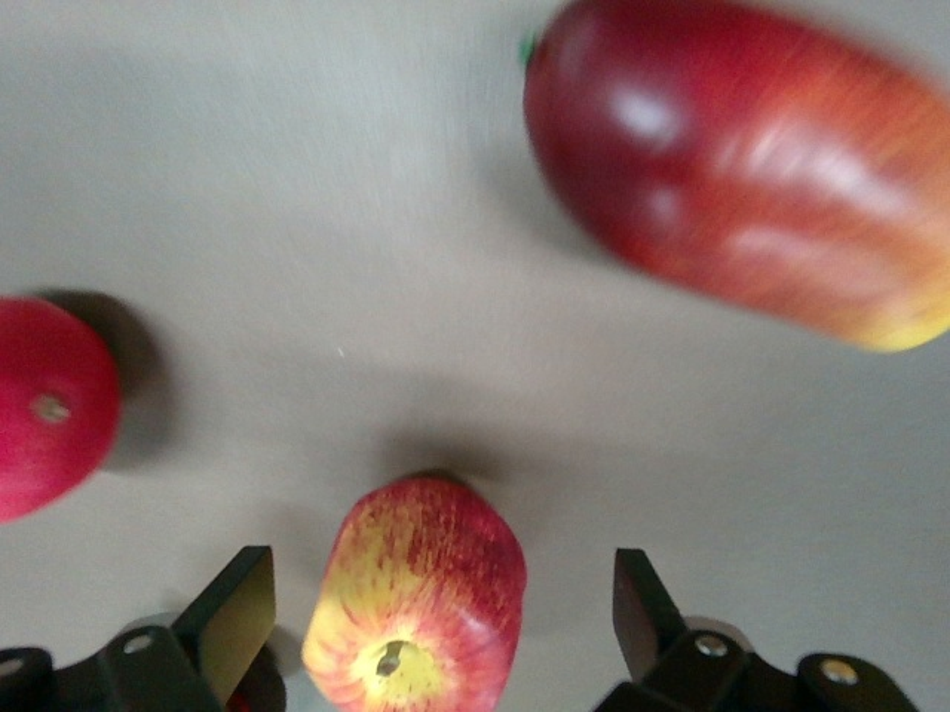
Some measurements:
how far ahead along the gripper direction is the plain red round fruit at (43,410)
about 1.1 cm
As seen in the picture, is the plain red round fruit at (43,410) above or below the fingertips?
above
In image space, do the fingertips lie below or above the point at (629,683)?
above
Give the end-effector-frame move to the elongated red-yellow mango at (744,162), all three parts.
6.4 cm right, 10.7 cm up and 3.9 cm back
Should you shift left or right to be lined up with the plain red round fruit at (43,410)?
left
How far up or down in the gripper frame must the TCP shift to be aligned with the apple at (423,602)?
0.3 cm down
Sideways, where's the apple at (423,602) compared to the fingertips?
0.5 cm left
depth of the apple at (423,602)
about 15.7 cm
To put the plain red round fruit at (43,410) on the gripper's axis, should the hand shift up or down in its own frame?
up
